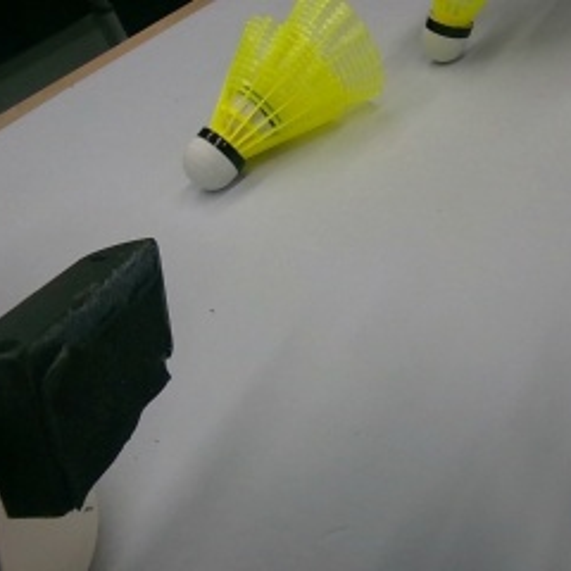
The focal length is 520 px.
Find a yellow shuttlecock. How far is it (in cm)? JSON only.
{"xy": [305, 74], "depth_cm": 24.9}
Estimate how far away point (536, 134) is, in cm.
24.0
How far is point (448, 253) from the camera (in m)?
0.197
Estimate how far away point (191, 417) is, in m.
0.167
